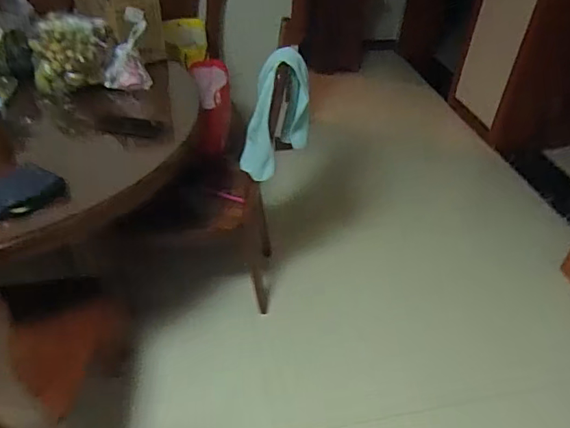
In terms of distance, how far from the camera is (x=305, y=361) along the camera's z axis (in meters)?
1.950

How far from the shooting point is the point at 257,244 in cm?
183.4

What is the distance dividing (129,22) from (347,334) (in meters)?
1.481

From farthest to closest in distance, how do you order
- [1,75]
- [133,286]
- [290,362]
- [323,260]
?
[323,260]
[290,362]
[133,286]
[1,75]

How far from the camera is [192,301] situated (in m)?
1.856

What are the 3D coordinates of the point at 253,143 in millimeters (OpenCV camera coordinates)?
(-92, -207, 1448)

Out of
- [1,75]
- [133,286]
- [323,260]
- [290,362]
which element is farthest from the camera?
[323,260]

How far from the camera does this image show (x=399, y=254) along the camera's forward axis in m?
2.342

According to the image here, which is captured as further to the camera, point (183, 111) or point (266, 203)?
point (266, 203)

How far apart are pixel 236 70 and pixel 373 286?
123.4 centimetres

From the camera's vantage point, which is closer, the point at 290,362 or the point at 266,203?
the point at 290,362

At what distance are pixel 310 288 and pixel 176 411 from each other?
71.2 cm

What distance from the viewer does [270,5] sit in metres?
2.314

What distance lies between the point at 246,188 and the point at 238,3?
1107mm

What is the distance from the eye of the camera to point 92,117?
1.560 metres

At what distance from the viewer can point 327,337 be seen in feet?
6.742

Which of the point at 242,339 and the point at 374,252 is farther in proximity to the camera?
the point at 374,252

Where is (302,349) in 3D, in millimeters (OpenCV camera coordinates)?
(70, 539, 1947)

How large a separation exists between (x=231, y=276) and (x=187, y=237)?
235 millimetres

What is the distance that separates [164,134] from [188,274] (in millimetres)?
533

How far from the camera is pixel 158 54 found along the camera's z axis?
1745 mm

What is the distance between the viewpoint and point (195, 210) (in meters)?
1.794

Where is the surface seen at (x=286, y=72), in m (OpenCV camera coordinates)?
(0.003, -0.369, 1.277)
